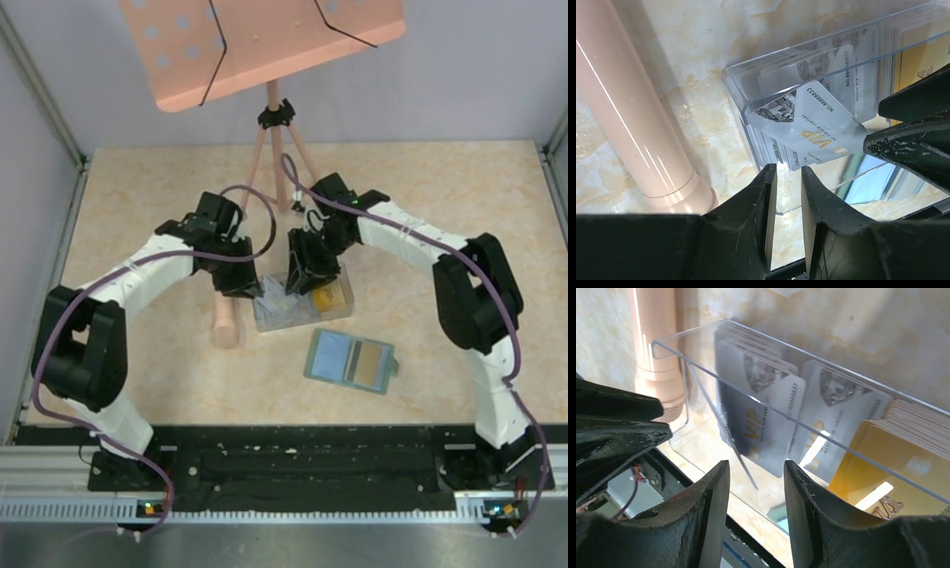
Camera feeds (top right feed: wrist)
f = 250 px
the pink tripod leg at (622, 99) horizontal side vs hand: left
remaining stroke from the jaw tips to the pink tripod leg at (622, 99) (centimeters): 1.8
